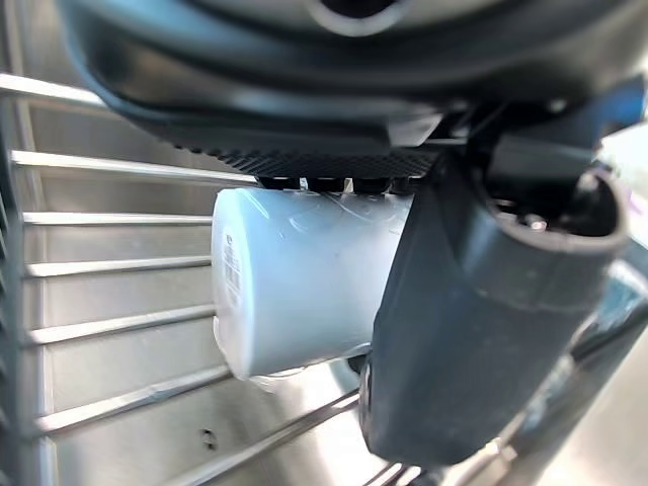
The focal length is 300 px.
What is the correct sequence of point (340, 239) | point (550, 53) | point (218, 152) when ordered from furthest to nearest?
point (340, 239), point (218, 152), point (550, 53)

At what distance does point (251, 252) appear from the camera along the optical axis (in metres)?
0.076

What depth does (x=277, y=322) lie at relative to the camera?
78 mm

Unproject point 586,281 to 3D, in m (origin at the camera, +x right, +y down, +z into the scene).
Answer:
(0.036, 0.003, 0.043)

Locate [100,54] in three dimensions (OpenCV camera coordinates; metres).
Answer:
(-0.034, -0.030, 0.043)

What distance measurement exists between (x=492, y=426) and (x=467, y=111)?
0.195ft

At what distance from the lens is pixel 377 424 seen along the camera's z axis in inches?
2.90

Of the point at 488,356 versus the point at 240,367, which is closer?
the point at 488,356

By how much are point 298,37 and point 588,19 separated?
36 millimetres

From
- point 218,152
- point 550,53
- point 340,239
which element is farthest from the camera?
point 340,239

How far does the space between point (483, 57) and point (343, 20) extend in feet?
0.063

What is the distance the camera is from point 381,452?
0.246ft

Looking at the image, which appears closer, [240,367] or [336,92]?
[336,92]

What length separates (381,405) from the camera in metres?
0.071

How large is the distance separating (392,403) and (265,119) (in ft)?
0.209

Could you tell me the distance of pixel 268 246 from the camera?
79 mm

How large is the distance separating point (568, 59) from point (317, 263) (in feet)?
0.207

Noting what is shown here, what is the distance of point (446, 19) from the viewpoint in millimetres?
38

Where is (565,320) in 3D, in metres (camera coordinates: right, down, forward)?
(0.035, 0.010, 0.047)

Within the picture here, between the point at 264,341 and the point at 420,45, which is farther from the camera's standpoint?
the point at 264,341

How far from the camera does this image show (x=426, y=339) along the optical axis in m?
0.057

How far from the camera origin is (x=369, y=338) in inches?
3.58
